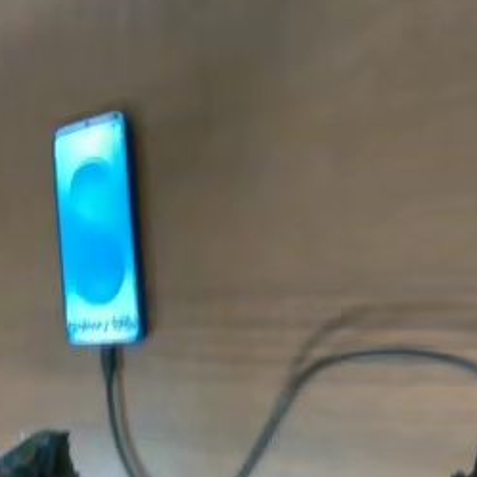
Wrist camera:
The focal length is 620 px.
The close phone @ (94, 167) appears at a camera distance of 44.7 cm.
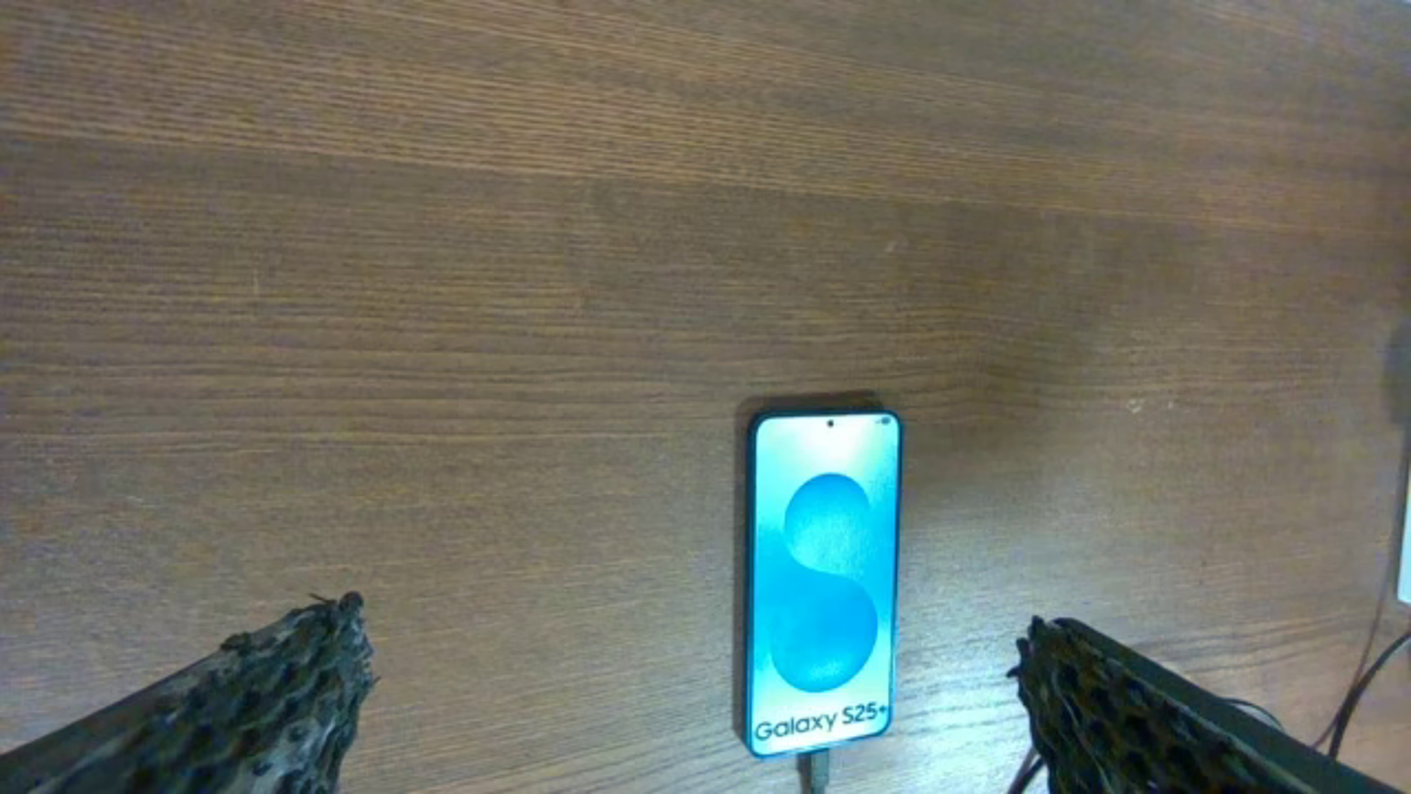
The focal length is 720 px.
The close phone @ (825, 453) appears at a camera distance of 32.1 cm.
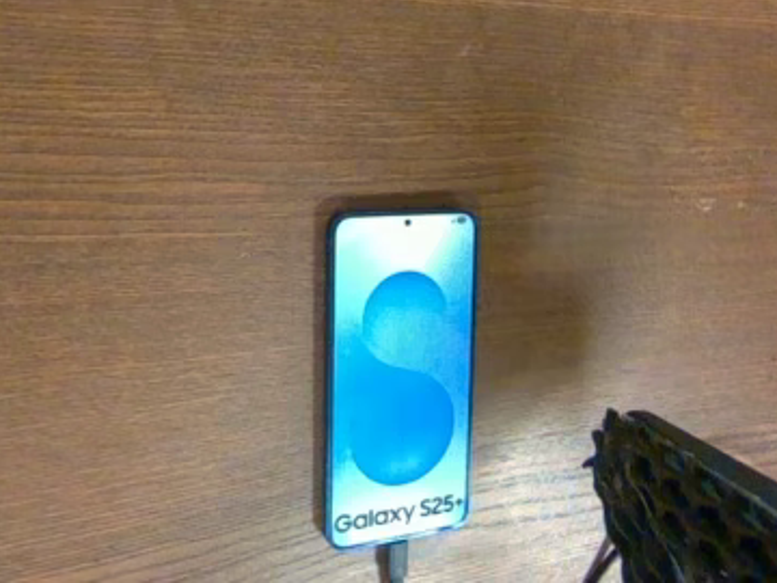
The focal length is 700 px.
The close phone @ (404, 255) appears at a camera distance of 32.2 cm.
